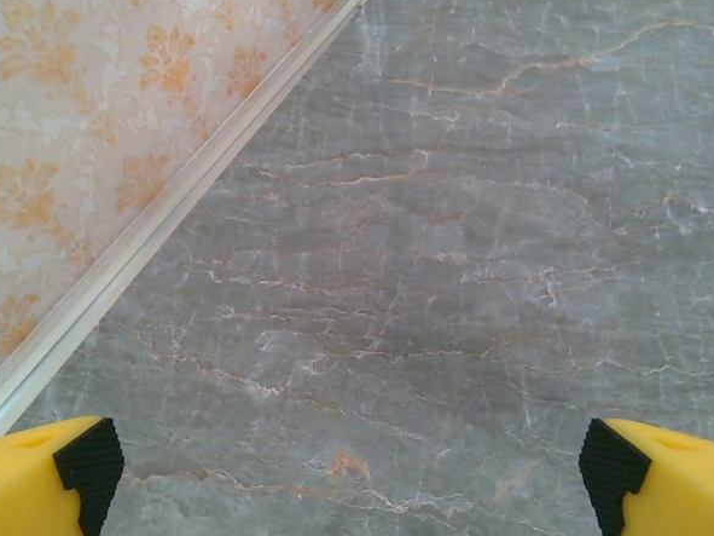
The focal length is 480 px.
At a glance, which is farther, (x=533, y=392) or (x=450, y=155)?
(x=450, y=155)

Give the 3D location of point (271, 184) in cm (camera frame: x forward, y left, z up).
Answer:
(32.0, 5.8, 5.6)

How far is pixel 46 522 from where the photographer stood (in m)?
0.072

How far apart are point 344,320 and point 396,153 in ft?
0.410

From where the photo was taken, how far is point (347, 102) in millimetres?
352

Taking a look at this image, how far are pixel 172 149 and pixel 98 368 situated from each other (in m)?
0.192

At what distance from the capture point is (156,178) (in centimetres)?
37.7

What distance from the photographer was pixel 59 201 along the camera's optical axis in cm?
31.2

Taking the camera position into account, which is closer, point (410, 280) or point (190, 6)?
point (410, 280)

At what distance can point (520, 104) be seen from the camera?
0.330 m

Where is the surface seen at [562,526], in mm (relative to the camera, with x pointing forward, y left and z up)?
(202, -87, -110)

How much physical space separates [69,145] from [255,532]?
0.263 m

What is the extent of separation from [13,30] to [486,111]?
29.0 cm

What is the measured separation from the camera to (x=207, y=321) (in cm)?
27.3

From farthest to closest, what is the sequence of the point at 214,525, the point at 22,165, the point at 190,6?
the point at 190,6
the point at 22,165
the point at 214,525

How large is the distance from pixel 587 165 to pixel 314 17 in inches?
12.67

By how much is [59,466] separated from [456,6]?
1.401 feet

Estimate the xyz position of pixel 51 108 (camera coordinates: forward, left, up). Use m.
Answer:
(0.287, 0.190, 0.099)

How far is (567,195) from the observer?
28.7 cm

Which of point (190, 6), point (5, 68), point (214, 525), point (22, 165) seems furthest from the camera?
point (190, 6)

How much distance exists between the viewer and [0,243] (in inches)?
11.38

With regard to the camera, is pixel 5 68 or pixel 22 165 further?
pixel 22 165

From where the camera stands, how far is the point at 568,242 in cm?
27.0
